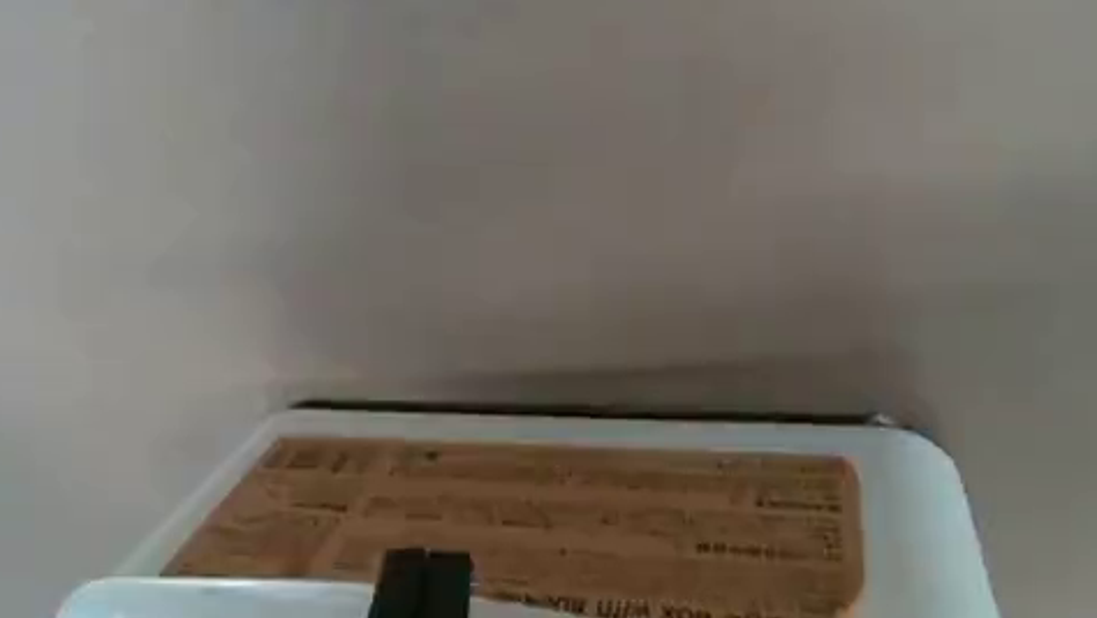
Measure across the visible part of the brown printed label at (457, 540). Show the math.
Actual size ≈ 15.0 cm
Edges: (197, 530), (863, 558)
Apparent size = √((863 - 197)² + (558 - 530)²) = 667 px
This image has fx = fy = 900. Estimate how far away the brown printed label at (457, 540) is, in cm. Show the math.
Distance from the camera = focal length × actual size / apparent size = 900 × 15.0 / 667 = 20.2 cm
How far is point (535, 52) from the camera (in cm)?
20.6
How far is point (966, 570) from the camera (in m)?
0.178
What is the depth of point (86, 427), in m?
0.322
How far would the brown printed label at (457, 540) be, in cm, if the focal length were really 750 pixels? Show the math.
Distance from the camera = focal length × actual size / apparent size = 750 × 15.0 / 667 = 16.9 cm
